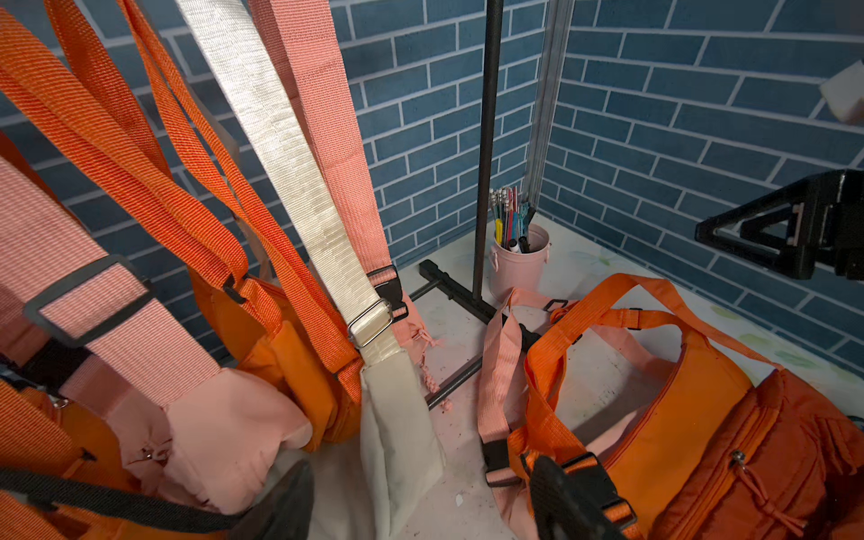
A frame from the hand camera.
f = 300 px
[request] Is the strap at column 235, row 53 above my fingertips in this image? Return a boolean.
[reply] True
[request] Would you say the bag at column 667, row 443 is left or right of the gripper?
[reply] Right
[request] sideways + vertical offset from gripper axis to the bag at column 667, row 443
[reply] 27.2cm right / 20.6cm down
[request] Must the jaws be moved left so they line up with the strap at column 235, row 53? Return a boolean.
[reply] True
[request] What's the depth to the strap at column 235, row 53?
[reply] 16.8cm
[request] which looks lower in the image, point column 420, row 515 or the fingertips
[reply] Point column 420, row 515
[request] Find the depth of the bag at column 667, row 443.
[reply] 33.4cm
